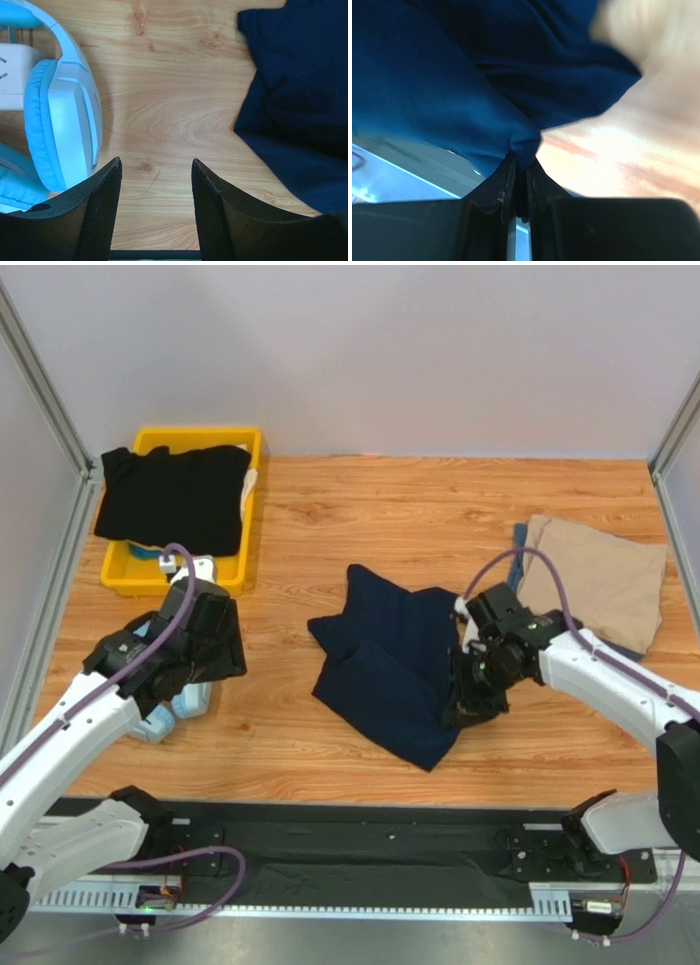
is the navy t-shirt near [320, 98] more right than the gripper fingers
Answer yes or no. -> yes
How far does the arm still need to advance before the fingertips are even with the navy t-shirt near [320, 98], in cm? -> 15.0 cm
